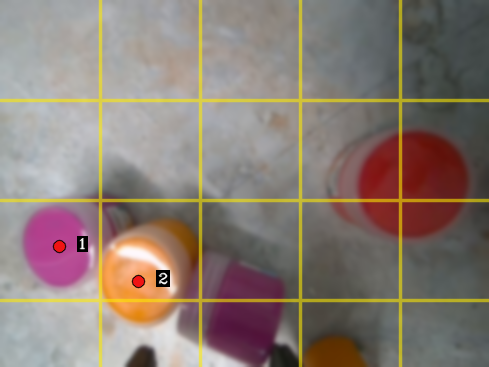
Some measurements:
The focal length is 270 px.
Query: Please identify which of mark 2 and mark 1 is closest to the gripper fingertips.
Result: mark 2
